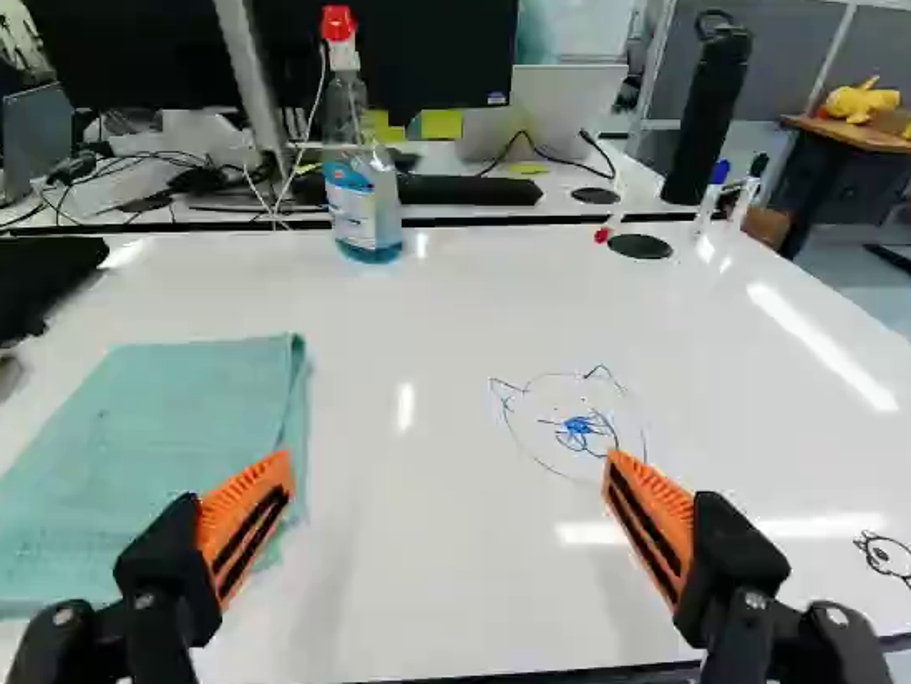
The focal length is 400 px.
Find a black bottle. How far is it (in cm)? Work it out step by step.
Position in the image: (707, 110)
Edge pixels: (685, 105), (732, 115)
Span in pixels = √((732 − 685)² + (115 − 105)²) = 48 px
Actual span ≈ 7.2 cm
Depth = focal length × actual span ÷ span in pixels = 400 × 7.2 ÷ 48 = 60.0 cm
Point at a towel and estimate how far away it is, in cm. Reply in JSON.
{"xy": [148, 452], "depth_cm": 27.3}
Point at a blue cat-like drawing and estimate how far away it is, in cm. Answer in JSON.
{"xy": [573, 430], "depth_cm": 31.2}
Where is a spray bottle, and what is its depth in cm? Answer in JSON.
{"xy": [362, 190], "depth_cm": 48.3}
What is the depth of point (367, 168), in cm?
47.9
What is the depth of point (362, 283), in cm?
49.7
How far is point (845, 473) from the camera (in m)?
0.280
